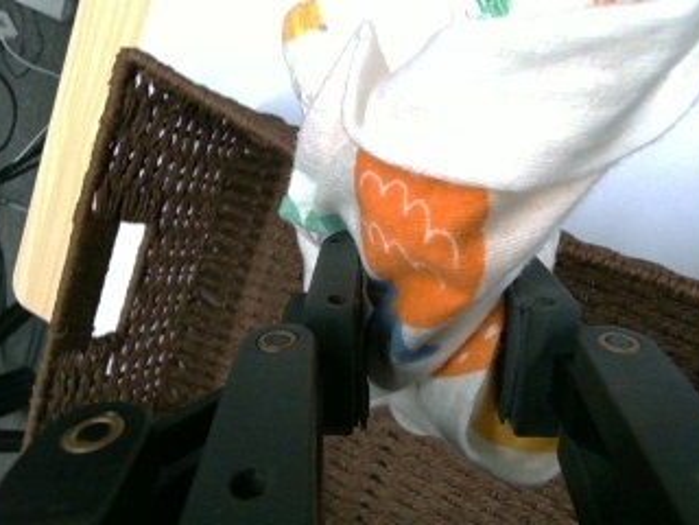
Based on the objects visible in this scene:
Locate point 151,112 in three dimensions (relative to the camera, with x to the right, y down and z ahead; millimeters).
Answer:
(-111, -85, 276)

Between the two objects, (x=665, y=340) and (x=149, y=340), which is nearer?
(x=665, y=340)

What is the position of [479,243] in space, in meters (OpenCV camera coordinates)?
(0.020, -0.003, 0.072)

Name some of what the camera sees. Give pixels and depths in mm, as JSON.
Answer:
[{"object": "cloth", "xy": [534, 99], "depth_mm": 60}]

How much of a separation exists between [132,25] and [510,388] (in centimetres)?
43.0

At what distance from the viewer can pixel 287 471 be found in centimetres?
5.1

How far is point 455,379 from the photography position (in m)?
0.090

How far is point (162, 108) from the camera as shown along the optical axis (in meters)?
0.281

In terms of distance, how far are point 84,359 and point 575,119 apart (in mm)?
325

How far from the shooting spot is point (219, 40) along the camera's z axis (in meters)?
0.356

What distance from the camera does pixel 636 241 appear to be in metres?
0.265

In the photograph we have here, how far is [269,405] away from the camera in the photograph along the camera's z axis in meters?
0.062

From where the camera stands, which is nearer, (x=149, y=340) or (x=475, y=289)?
(x=475, y=289)

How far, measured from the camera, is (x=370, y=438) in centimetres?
33.5

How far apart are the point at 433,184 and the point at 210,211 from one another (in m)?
0.310

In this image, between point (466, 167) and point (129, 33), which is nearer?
point (466, 167)

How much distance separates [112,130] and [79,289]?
9.3cm

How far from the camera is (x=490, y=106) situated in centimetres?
6.3
